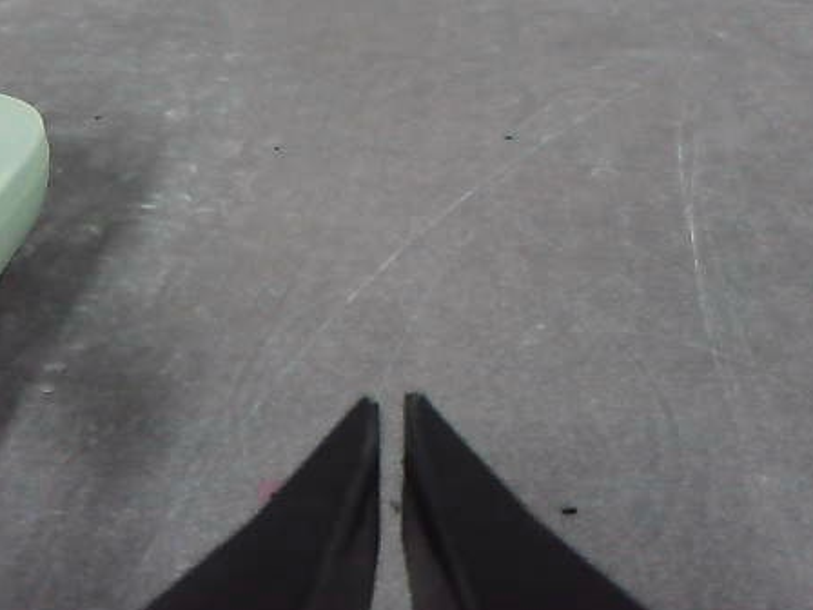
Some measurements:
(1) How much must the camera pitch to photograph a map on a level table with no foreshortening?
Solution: 51 degrees
